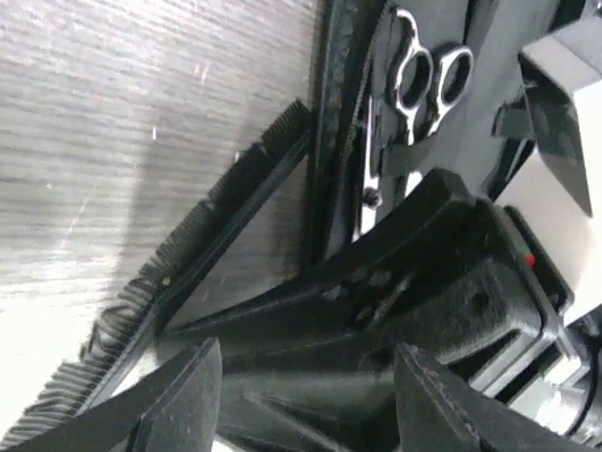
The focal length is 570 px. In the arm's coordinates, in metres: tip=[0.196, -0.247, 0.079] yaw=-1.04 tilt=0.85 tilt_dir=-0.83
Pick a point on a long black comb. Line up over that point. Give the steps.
Long black comb: at (131, 323)
Going straight down, the gripper lands at: (150, 249)
Error right in the image ≈ -0.013 m
Error up in the image ≈ -0.025 m
Image right, in the arm's axes = (cos(yaw), sin(yaw)) = (cos(-1.04), sin(-1.04)) = (0.506, -0.862)
Image up, in the arm's axes = (-sin(yaw), cos(yaw)) = (0.862, 0.506)
Move = error right × image right + error up × image up = -0.013 × (0.506, -0.862) + (-0.025) × (0.862, 0.506) = (-0.028, -0.001) m
New position = tip + move = (0.196, -0.247) + (-0.028, -0.001) = (0.168, -0.248) m
Distance to move = √((-0.028)² + (-0.001)²) = 0.028 m
Lined up to begin with (within 0.02 m)? 0.028 ≥ 0.02, so no
